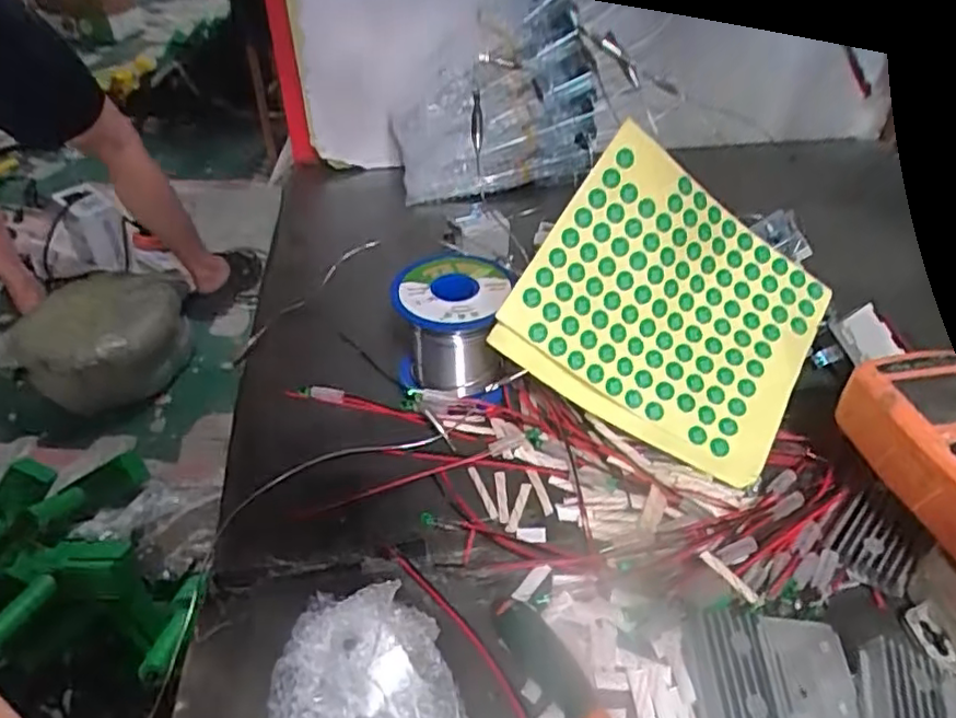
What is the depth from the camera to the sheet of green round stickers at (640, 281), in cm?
35.4
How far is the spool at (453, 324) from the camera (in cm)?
38.6
